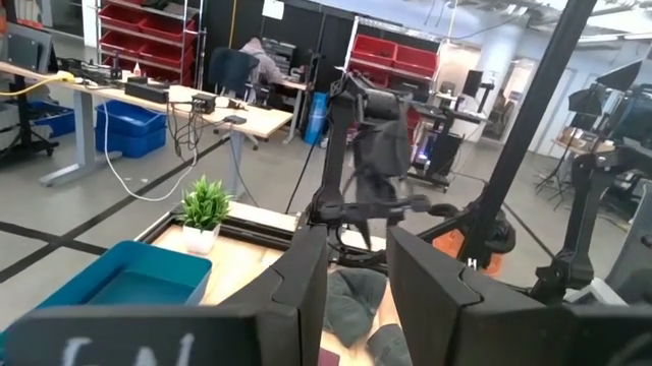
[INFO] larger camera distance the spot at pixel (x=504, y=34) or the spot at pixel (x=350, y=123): spot at pixel (x=504, y=34)
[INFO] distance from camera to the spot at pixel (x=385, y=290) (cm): 78.5
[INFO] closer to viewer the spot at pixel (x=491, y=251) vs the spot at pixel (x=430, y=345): spot at pixel (x=430, y=345)
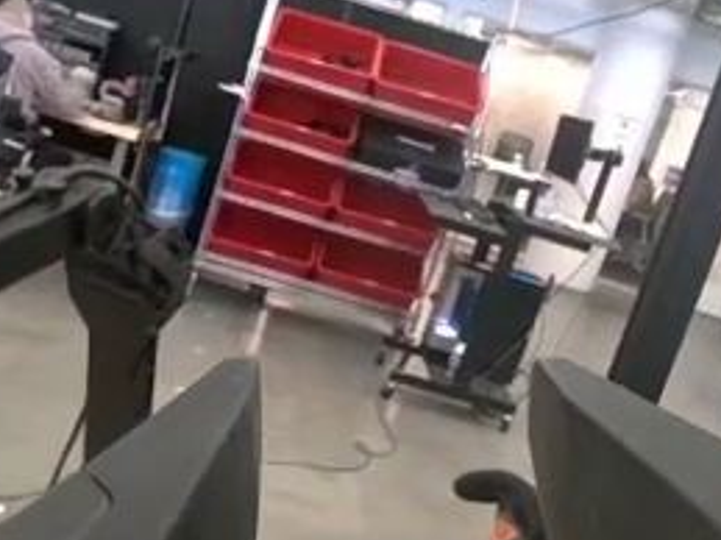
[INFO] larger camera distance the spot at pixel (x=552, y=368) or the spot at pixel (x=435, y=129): spot at pixel (x=435, y=129)
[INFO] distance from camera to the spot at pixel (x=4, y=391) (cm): 319.2
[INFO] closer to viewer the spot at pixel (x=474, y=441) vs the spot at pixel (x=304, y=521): spot at pixel (x=304, y=521)
